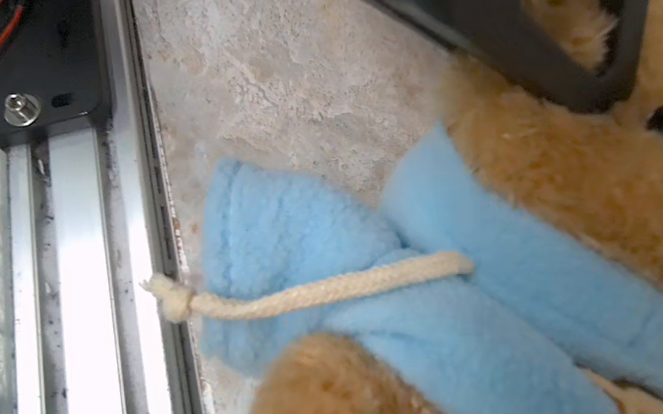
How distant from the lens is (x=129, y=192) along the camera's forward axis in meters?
0.23

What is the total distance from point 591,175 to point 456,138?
1.22 inches

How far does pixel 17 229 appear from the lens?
22.5 cm

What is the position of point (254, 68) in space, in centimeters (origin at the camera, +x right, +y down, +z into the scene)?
(-3.9, -6.5, 25.0)

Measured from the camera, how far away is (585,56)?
11.6 cm

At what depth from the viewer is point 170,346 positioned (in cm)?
21.2

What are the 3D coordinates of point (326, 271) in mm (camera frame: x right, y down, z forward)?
(-1, 14, 122)

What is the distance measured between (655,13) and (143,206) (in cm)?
20.0

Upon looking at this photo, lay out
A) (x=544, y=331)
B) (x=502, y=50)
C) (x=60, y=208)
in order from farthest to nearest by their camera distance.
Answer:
1. (x=60, y=208)
2. (x=544, y=331)
3. (x=502, y=50)

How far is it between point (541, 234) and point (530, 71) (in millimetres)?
34

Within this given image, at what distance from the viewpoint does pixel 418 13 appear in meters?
0.09

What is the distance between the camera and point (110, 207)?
23.2 cm

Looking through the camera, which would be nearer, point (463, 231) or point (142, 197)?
point (463, 231)

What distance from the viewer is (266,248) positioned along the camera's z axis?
0.12 m

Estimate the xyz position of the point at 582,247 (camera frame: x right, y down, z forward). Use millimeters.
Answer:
(55, 8, 112)

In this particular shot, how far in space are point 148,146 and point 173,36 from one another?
56 millimetres

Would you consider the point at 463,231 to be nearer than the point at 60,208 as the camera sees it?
Yes

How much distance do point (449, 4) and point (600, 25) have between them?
2.23 inches

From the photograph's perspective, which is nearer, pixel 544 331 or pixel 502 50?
pixel 502 50

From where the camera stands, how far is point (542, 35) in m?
0.10

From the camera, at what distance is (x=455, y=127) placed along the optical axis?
4.89 inches

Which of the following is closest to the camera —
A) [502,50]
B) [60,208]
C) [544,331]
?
[502,50]

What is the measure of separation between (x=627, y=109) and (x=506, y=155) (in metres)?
0.04
